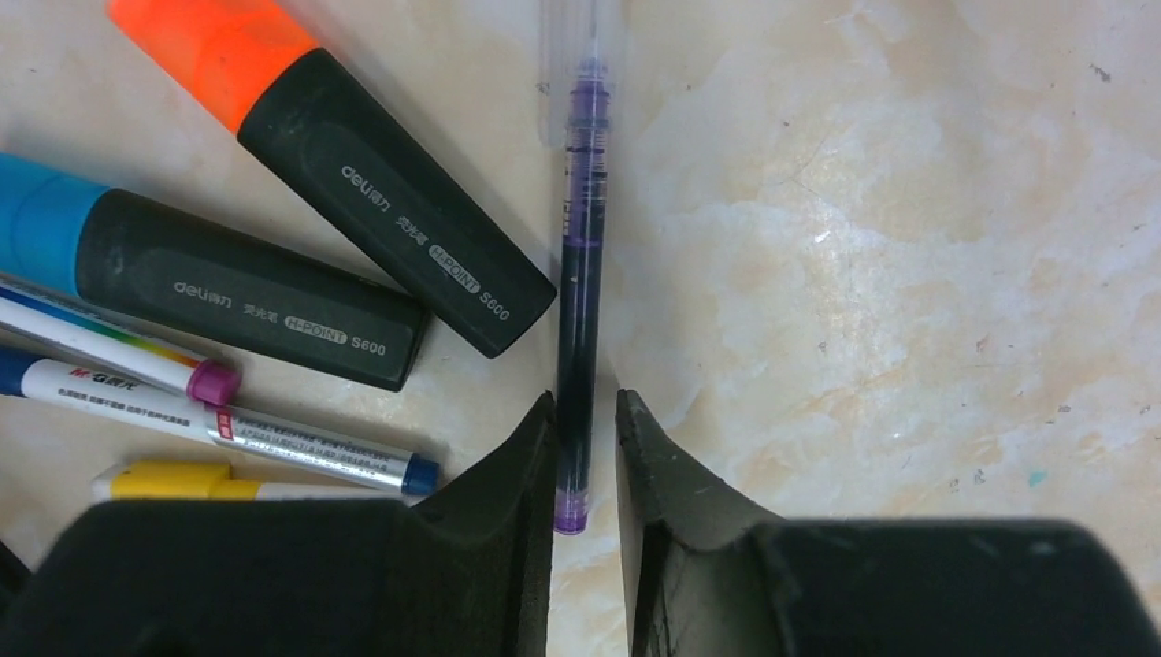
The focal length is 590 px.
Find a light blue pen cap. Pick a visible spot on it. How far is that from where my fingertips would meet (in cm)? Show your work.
Where the fingertips would meet: at (590, 405), depth ≈ 14.9 cm
Light blue pen cap: at (45, 197), depth ≈ 12.6 cm
Ahead = object depth − fingertip depth = 12.6 − 14.9 = -2.3 cm
Right of the fingertips ≈ -11.7 cm
Down from the fingertips ≈ -4.7 cm
Total distance = √(ahead² + right² + down²) = √((-2.3)² + (-11.7)² + (-4.7)²) = 12.8 cm
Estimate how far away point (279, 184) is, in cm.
14.0
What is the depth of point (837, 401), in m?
0.157
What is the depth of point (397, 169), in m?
0.126
